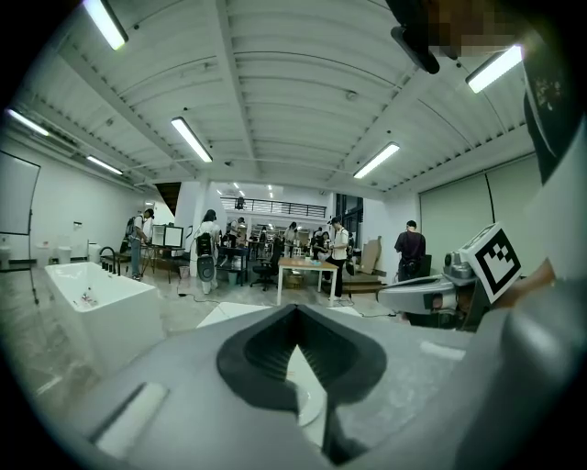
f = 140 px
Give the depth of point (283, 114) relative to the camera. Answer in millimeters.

1599 millimeters

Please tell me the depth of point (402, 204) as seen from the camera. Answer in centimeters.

311.2 centimeters

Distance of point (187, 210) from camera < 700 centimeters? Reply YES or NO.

YES

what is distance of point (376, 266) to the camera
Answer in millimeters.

3994 millimeters

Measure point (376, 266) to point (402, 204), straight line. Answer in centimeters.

206.1 centimeters

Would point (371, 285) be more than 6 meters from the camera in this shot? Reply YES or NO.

NO

